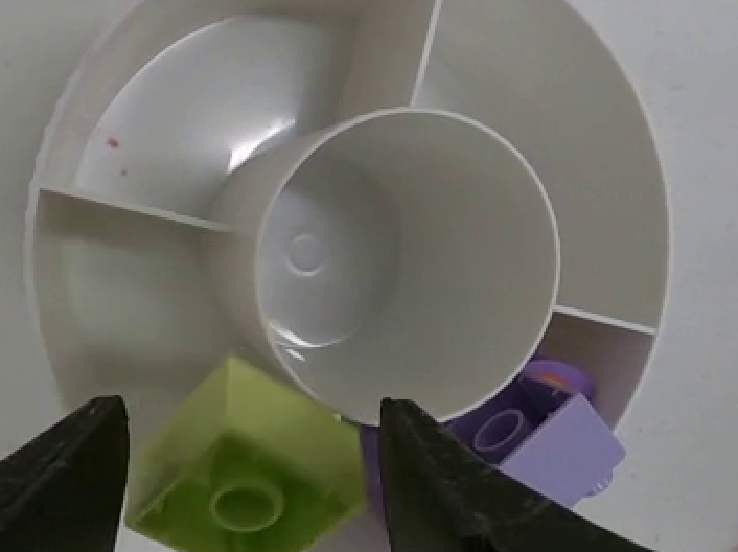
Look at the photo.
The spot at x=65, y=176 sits 7.0 inches from the camera.
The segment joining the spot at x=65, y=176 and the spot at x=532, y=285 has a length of 4.1 inches.
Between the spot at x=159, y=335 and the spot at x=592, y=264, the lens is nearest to the spot at x=592, y=264.
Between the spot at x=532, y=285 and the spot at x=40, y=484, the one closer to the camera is the spot at x=40, y=484.
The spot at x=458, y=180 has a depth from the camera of 7.2 inches.
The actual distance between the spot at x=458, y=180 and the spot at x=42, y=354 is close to 3.8 inches.
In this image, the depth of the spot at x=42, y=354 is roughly 6.4 inches.
